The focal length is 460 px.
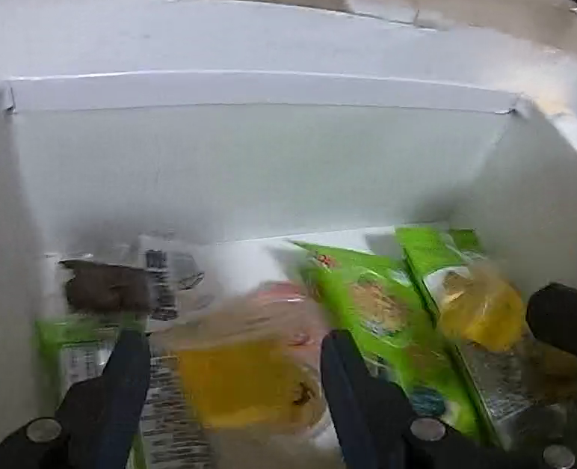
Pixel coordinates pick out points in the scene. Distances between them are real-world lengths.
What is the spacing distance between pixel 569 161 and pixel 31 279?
289mm

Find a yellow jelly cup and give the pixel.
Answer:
[247, 378]

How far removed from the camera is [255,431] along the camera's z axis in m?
0.193

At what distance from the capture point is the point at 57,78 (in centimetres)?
15.7

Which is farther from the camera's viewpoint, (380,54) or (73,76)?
(380,54)

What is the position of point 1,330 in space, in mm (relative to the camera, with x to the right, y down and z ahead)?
(-99, 35, 136)

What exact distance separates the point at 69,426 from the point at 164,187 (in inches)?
6.25

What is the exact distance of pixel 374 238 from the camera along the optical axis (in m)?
0.290

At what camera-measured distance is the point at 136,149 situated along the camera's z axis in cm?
19.6

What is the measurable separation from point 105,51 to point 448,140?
8.17 inches

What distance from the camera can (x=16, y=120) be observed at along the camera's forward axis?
164 millimetres

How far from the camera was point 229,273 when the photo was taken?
251mm

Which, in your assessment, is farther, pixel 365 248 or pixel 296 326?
pixel 365 248

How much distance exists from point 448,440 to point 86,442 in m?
0.065

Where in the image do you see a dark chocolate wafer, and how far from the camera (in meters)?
(105, 285), 0.213 meters

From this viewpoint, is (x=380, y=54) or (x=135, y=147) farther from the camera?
(x=380, y=54)

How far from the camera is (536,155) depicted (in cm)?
24.6

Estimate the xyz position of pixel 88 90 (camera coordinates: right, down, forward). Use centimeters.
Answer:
(-8.0, -5.8, 16.6)

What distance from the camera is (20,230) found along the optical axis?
177mm
